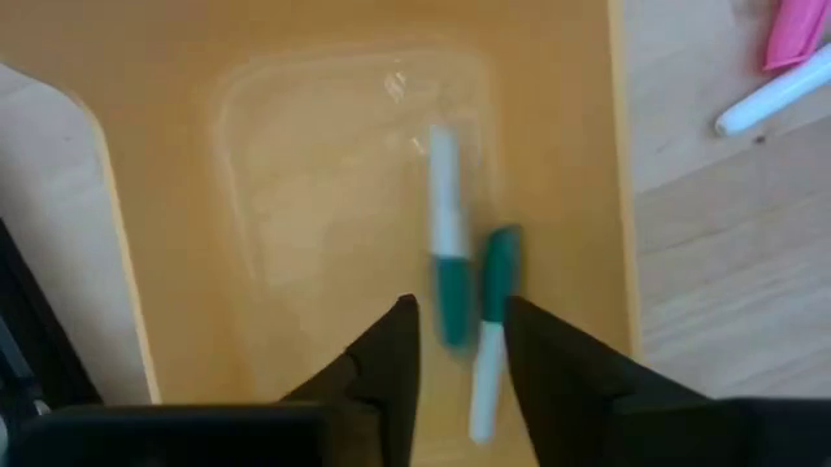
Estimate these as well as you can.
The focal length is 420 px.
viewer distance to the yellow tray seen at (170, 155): 13.5 centimeters
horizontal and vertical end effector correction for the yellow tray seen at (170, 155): left by 9.0 centimeters, then up by 3.5 centimeters
